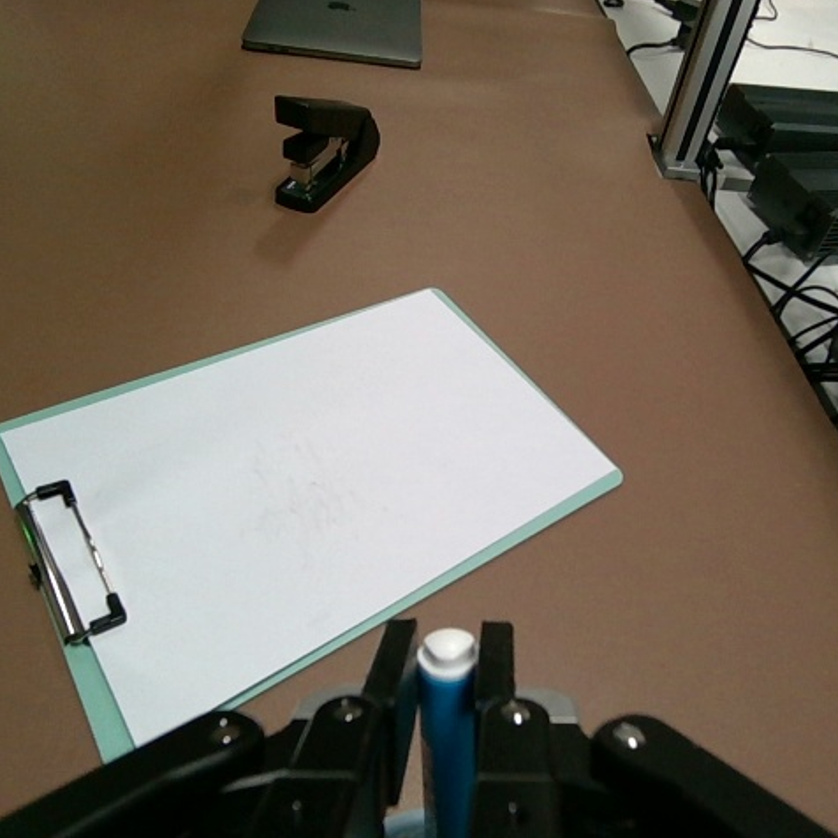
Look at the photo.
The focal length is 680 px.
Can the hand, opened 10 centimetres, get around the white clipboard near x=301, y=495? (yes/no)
no
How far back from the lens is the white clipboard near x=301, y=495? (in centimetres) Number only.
38.8
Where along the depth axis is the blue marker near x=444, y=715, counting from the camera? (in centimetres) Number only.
15.4
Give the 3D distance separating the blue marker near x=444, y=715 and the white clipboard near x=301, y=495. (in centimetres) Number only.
25.6
